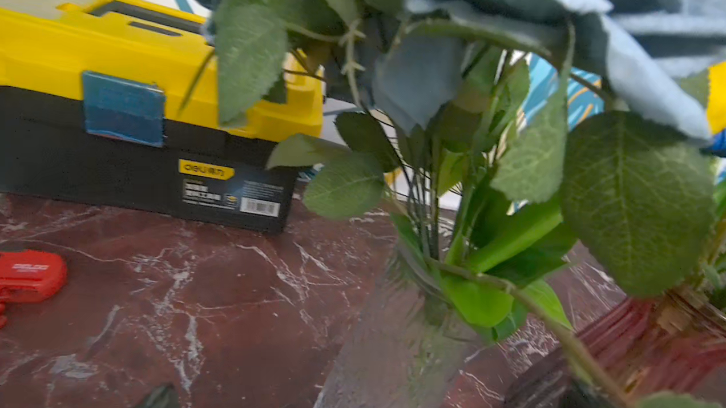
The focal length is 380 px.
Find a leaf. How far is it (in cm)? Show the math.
Location: (345, 188)
Edges: (304, 201), (382, 175)
Apparent size = √((382 - 304)² + (201 - 175)²) = 82 px
Physical size ≈ 4.2 cm
Distance = focal length · physical size / apparent size = 380 · 4.2 / 82 = 19.5 cm
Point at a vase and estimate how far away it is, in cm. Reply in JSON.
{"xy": [410, 344], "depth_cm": 22.3}
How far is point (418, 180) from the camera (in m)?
0.20
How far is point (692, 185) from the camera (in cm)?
10.3
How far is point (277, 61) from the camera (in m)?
0.12
